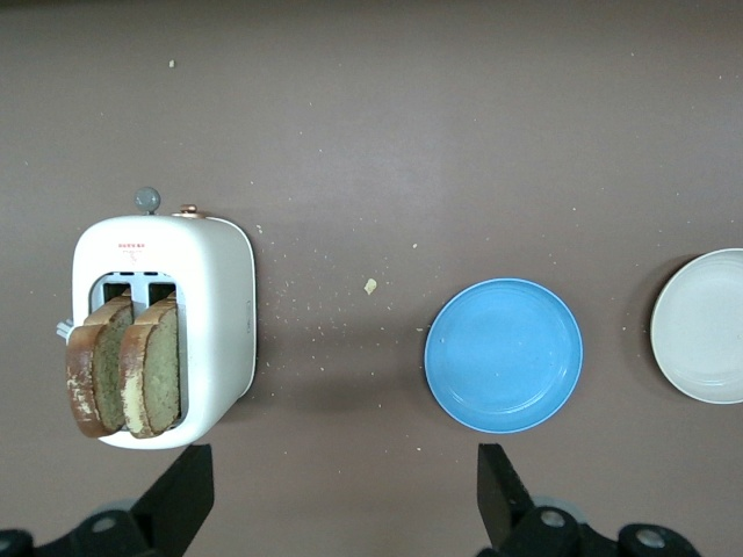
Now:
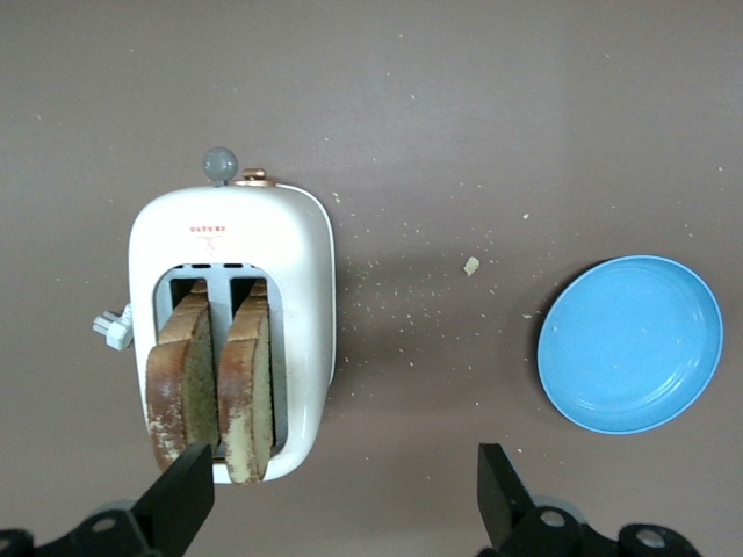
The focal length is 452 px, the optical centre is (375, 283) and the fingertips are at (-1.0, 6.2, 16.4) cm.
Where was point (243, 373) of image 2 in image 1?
[138, 346]
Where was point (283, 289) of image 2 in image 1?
[187, 292]
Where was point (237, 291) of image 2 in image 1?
[154, 293]
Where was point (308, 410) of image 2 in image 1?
[207, 389]
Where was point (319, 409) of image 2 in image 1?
[224, 393]
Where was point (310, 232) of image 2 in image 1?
[213, 250]
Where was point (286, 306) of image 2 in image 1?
[188, 305]
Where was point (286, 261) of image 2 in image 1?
[190, 271]
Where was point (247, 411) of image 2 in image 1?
[139, 373]
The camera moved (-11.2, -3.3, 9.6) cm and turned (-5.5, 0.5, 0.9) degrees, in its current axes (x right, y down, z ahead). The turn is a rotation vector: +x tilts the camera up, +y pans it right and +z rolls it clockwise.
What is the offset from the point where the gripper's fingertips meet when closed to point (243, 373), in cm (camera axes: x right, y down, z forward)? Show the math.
Same point in image 1: (138, 346)
Lens distortion: small
Without the rotation = (138, 346) rotated by (5.5, -0.5, -0.9) degrees = (136, 306)
Disparity in x = 136 - 243 = -107 px
Pixels from centre = 136 - 375 = -239 px
Depth = (focal length · move right - pixels from centre · move ahead) / disparity = (452 · (-11.2) - (-239) · 9.6) / (-107) = (-5062.4 - (-2294.4)) / (-107) = -2768 / (-107) = 25.9 cm
Right of the camera = (x - centre x) · depth / focal length = (243 - 375) · 25.9 / 452 = -7.6 cm
Down from the camera = (y - centre y) · depth / focal length = (373 - 283) · 25.9 / 452 = 5.2 cm
From the fingertips = (right, down, depth) - fingertips = (-7.6, 5.2, 25.9) - (-1.0, 6.2, 16.4) = (-6.6, -1.0, 9.5) cm
Between the fingers? no
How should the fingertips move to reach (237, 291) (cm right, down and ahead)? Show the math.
Same point in image 1: (154, 293)
Lens distortion: small
Without the rotation = (154, 293) rotated by (5.5, -0.5, -0.9) degrees = (148, 253)
Disparity in x = 148 - 237 = -89 px
Pixels from centre = 148 - 375 = -227 px
Depth = (focal length · move right - pixels from centre · move ahead) / disparity = (452 · (-11.2) - (-227) · 9.6) / (-89) = (-5062.4 - (-2179.2)) / (-89) = -2883.2 / (-89) = 32.4 cm
Right of the camera = (x - centre x) · depth / focal length = (237 - 375) · 32.4 / 452 = -9.9 cm
Down from the camera = (y - centre y) · depth / focal length = (291 - 283) · 32.4 / 452 = 0.6 cm
From the fingertips = (right, down, depth) - fingertips = (-9.9, 0.6, 32.4) - (-1.0, 6.2, 16.4) = (-8.9, -5.6, 16.0) cm
Between the fingers? no
